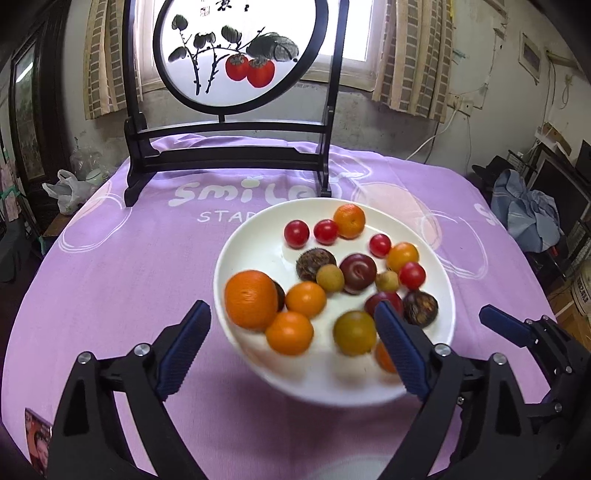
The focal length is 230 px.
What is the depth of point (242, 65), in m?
0.24
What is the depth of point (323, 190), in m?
0.34
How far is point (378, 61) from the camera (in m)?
0.65
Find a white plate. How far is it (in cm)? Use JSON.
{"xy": [240, 243], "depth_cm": 24.5}
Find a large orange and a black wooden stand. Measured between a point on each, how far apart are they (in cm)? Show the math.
Large orange: at (251, 299), depth ≈ 16.1 cm
Black wooden stand: at (229, 155), depth ≈ 36.1 cm
Difference across the image ≈ 20.7 cm
Depth difference = 36.1 - 16.1 = 20.0 cm
Straight-line distance = √(difference across the image² + depth difference²) = √(20.7² + 20.0²) = 28.8 cm
